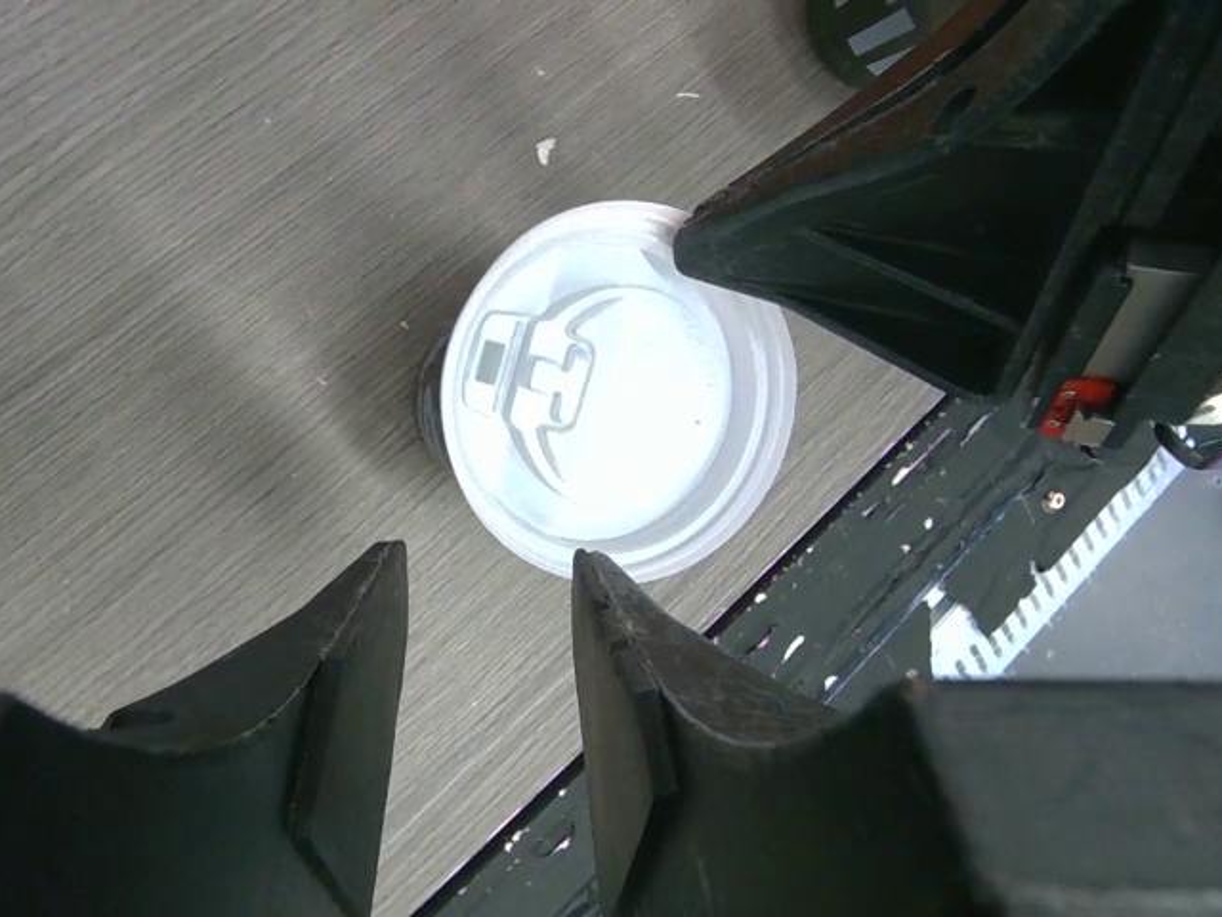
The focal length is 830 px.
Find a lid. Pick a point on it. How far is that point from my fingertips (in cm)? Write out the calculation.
Where the fingertips would meet: at (486, 563), depth: about 14.9 cm
Lid: at (615, 396), depth: about 20.2 cm
Ahead = object depth - fingertip depth = 20.2 - 14.9 = 5.3 cm
Right of the fingertips: about 3.1 cm
Down from the fingertips: about -3.4 cm
Straight-line distance = sqrt(ahead^2 + right^2 + down^2) = sqrt(5.3^2 + 3.1^2 + (-3.4)^2) = 7.0 cm
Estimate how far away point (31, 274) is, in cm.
24.7
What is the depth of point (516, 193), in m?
0.30
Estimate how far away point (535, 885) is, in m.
0.32
